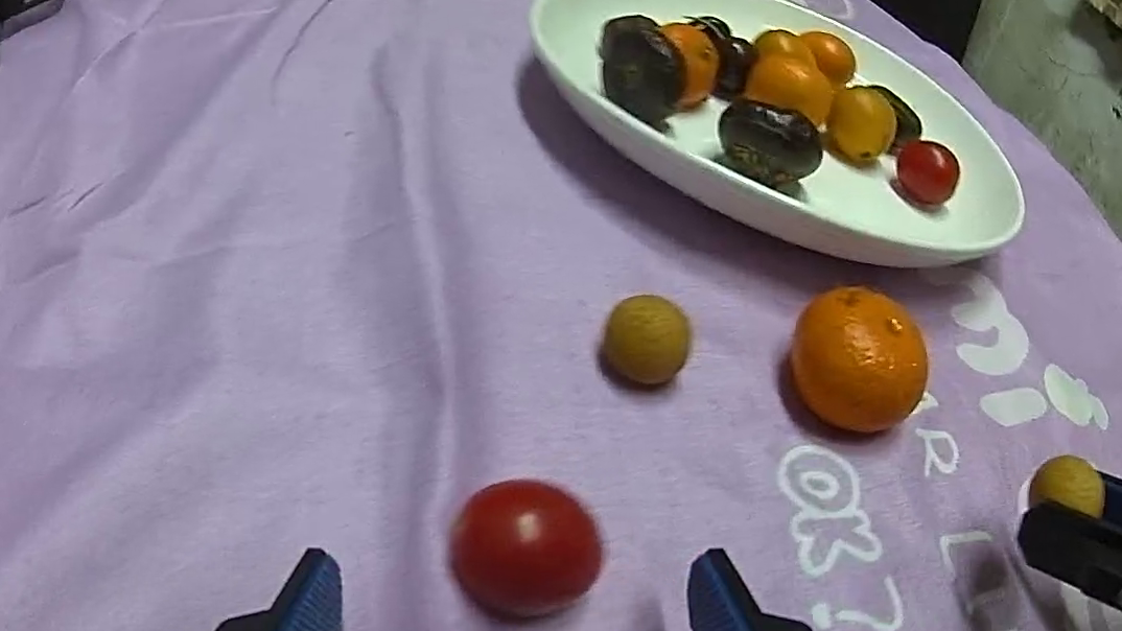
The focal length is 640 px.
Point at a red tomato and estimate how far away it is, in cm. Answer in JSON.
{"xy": [524, 546], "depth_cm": 12.6}
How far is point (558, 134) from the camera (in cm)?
25.3
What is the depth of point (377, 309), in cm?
18.3
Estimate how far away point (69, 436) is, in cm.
14.5
